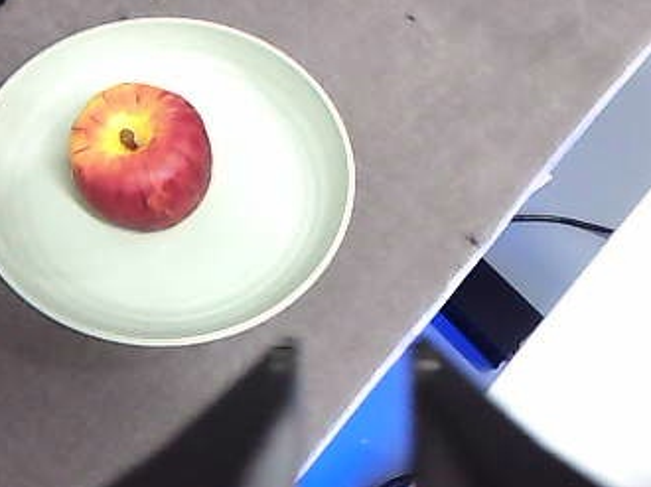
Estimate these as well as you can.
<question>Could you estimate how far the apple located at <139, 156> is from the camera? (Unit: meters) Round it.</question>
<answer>It's about 0.43m away.</answer>
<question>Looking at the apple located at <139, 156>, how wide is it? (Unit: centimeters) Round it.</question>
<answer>roughly 7cm</answer>
